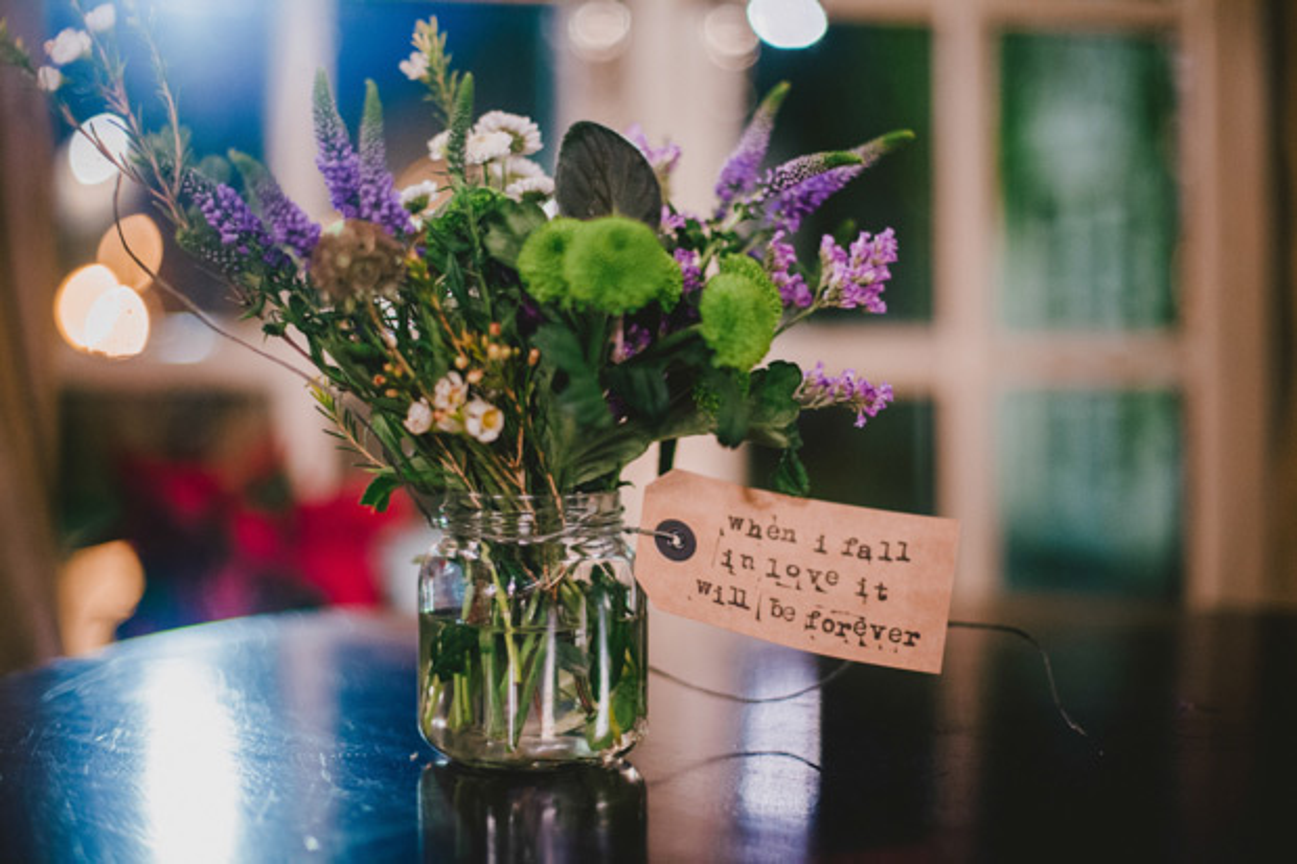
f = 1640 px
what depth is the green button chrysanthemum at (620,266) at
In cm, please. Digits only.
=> 56.3
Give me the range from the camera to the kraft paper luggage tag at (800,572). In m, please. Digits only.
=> 0.637
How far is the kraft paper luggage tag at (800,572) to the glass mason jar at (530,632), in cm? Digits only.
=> 10.8
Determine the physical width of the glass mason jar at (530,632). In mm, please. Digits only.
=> 85
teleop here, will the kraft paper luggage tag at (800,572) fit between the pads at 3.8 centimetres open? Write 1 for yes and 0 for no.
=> 0
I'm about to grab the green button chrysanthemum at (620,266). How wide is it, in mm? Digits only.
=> 41
